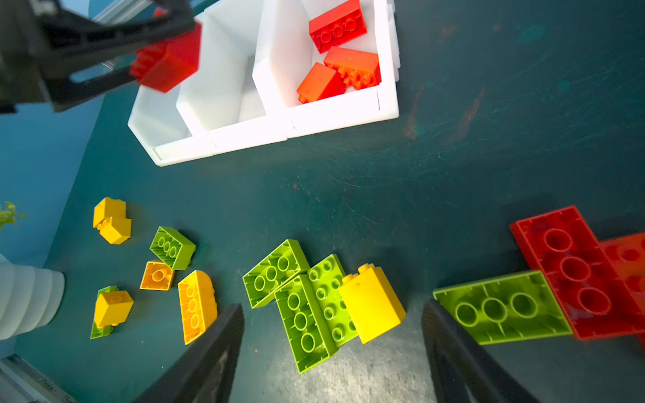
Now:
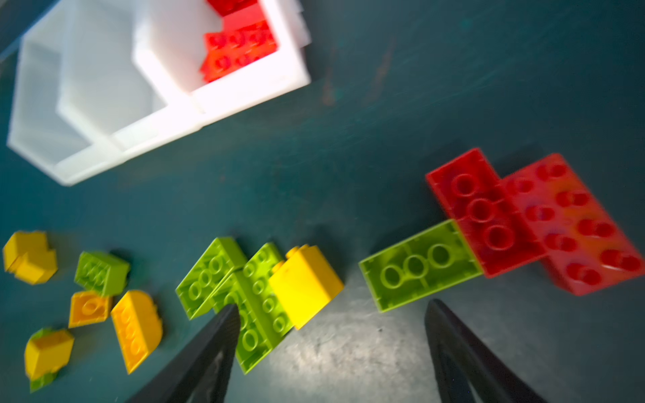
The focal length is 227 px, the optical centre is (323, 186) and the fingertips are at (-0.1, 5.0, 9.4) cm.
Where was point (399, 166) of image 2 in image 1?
[478, 208]
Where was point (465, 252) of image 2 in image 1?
[551, 307]
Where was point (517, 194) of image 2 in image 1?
[619, 261]
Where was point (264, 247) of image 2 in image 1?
[330, 257]
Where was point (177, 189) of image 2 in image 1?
[251, 188]
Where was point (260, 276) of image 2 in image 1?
[323, 284]
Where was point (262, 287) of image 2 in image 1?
[324, 294]
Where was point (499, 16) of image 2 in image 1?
[604, 83]
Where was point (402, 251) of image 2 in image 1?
[480, 292]
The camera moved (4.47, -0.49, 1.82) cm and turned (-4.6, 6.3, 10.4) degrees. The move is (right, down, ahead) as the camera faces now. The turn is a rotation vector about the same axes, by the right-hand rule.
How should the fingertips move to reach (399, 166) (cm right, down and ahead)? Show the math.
In image 1: (478, 208)
Lens distortion: small
Without the rotation = (478, 208) rotated by (4.6, -6.3, -10.4) degrees = (444, 165)
Disparity in x = 444 − 399 = 45 px
Pixels from centre = 444 − 323 = 121 px
Depth = (focal length × move right − pixels from centre × move ahead) / disparity = (227 × 4.47 − 121 × 1.82) / 45 = (1014.69 − 220.22) / 45 = 794.47 / 45 = 17.7 cm
Right of the camera ≈ 5.9 cm
Down from the camera ≈ -1.4 cm
From the fingertips = (right, down, depth) − fingertips = (5.9, -1.4, 17.7) − (-0.1, 5.0, 9.4) = (6.0, -6.4, 8.3) cm
Would the fingertips close on that exact spot? no
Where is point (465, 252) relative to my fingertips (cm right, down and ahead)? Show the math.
In image 1: (551, 307)
Lens distortion: small
Without the rotation = (551, 307) rotated by (4.6, -6.3, -10.4) degrees = (514, 239)
Disparity in x = 514 − 465 = 49 px
Pixels from centre = 514 − 323 = 191 px
Depth = (focal length × move right − pixels from centre × move ahead) / disparity = (227 × 4.47 − 191 × 1.82) / 49 = (1014.69 − 347.62) / 49 = 667.07 / 49 = 13.6 cm
Right of the camera ≈ 8.6 cm
Down from the camera ≈ 3.7 cm
From the fingertips = (right, down, depth) − fingertips = (8.6, 3.7, 13.6) − (-0.1, 5.0, 9.4) = (8.7, -1.3, 4.2) cm
Would the fingertips close on that exact spot? no
